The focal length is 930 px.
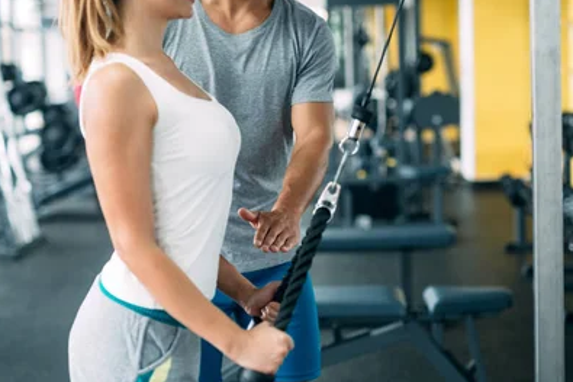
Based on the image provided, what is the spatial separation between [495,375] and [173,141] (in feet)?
7.98

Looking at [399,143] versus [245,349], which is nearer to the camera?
[245,349]

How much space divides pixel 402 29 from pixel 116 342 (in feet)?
19.8

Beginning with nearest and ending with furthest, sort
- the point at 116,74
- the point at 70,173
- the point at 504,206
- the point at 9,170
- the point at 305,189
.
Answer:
the point at 116,74
the point at 305,189
the point at 9,170
the point at 504,206
the point at 70,173

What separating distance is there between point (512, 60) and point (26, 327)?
212 inches

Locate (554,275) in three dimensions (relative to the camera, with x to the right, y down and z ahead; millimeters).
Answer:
(436, 136, 1518)

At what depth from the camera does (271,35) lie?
165cm

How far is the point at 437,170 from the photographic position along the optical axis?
5.85 meters

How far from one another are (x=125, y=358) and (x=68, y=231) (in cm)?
560

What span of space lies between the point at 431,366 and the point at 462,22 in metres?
5.65

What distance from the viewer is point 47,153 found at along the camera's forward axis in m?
7.24

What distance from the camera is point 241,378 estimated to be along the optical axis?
3.52ft

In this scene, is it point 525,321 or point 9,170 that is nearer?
point 525,321

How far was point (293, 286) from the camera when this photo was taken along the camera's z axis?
1.15 m

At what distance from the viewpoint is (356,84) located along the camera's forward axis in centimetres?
765

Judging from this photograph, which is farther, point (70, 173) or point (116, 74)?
point (70, 173)

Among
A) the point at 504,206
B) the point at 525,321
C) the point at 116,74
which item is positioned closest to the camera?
the point at 116,74

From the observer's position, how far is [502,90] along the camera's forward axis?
320 inches

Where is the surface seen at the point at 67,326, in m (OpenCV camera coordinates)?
(-0.95, 0.58, 4.06)

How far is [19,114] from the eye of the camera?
6.43 metres

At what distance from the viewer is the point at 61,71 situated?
40.7 ft

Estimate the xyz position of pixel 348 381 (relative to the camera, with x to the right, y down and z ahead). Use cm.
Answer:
(22, 66, 328)

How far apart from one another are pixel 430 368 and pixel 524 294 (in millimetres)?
1127
